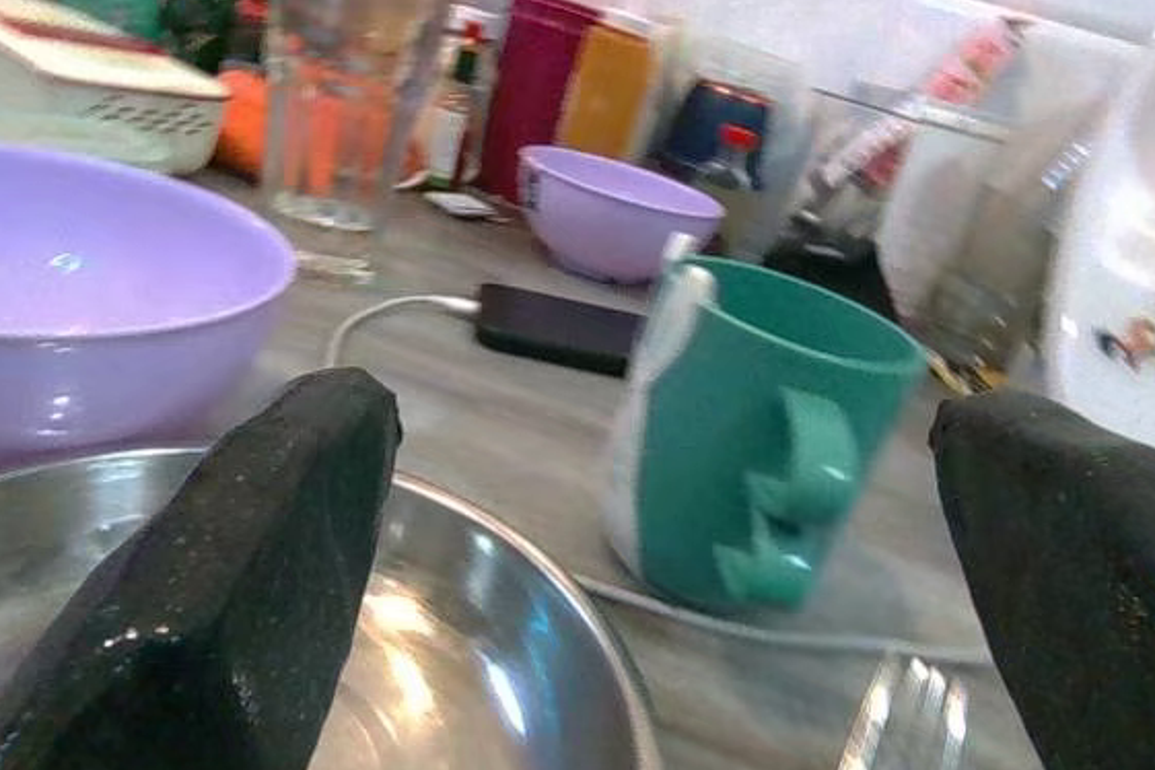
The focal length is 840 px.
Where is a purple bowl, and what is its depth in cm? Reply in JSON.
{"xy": [97, 295], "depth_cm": 26.7}
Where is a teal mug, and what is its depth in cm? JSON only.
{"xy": [771, 388], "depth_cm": 21.7}
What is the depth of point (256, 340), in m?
0.210
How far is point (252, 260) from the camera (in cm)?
26.6
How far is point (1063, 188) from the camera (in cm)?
58.2
